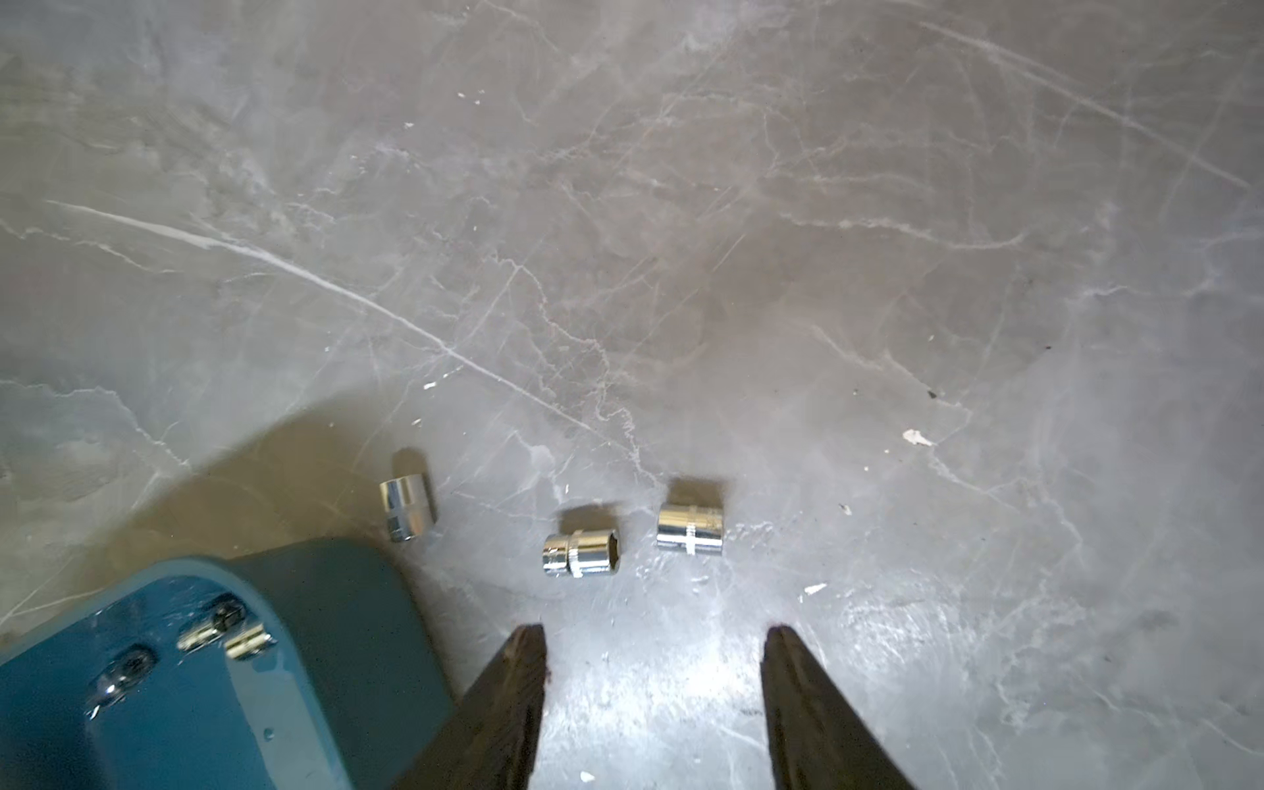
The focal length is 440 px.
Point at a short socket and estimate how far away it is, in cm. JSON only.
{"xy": [581, 552], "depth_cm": 18.2}
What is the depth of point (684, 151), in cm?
18.8
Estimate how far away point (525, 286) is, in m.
0.20
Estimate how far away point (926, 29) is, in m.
0.17
